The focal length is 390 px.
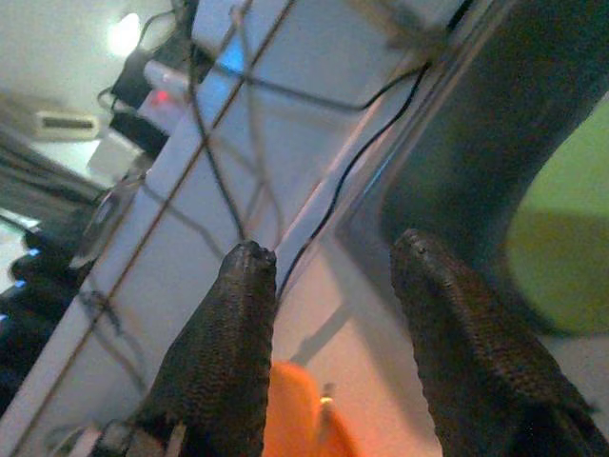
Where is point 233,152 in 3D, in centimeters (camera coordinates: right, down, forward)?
(-9.6, -9.9, 49.2)

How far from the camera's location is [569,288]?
328mm

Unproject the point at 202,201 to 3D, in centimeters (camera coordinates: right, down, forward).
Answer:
(-13.9, -3.7, 50.2)

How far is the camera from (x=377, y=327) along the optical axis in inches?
11.55

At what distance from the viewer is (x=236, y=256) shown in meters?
0.09

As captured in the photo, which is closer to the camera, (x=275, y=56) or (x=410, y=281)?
(x=410, y=281)

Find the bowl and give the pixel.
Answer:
(300,423)

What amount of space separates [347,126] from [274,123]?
9.8cm

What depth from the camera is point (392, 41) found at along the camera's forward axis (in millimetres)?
424

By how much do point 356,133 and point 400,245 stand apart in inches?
17.32

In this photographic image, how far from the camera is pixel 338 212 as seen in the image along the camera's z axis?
511 millimetres

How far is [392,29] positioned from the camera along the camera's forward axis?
1.524 ft

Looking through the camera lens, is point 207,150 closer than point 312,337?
No

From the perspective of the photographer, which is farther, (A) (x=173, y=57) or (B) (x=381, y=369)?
(A) (x=173, y=57)

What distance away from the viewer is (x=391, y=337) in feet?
0.89

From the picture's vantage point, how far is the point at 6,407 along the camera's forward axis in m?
0.59

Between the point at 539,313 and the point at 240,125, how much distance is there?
0.39 metres

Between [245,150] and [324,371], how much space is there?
0.29m
